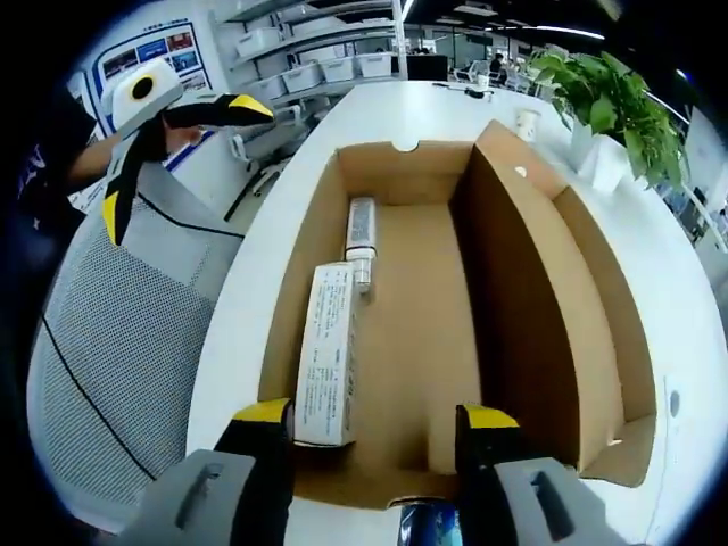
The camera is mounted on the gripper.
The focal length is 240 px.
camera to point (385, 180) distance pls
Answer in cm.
Maybe 25 cm.
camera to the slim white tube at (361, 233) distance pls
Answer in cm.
Maybe 23 cm.
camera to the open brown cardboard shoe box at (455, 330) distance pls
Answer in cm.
Maybe 19 cm.
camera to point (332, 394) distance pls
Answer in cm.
Maybe 12 cm.
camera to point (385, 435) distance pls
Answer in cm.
Maybe 16 cm.
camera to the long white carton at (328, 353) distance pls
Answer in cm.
Maybe 13 cm.
